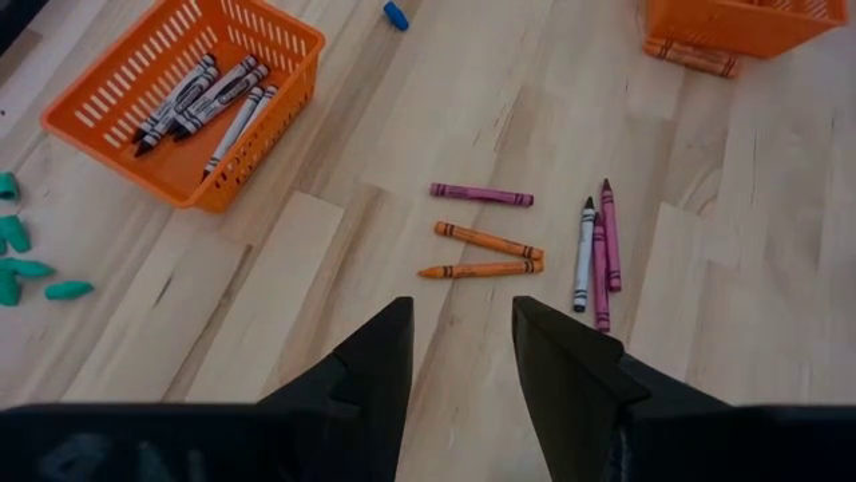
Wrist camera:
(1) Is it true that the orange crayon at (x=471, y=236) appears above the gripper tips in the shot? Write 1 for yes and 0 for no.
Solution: 1.
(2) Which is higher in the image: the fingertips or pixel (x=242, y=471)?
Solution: The fingertips.
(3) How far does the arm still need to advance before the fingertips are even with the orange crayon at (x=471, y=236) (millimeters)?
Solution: 208 millimeters.
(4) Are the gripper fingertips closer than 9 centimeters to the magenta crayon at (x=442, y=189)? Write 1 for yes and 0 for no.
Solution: 0
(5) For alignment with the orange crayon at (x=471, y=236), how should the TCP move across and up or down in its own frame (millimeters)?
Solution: Right by 19 millimeters, then down by 48 millimeters.
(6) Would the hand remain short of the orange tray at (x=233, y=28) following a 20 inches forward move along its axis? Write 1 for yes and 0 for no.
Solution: 0
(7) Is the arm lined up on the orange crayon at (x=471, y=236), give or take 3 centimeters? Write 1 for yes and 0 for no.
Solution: 0
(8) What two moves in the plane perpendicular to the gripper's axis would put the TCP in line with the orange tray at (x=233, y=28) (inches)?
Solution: Left by 6.5 inches, then up by 3.9 inches.
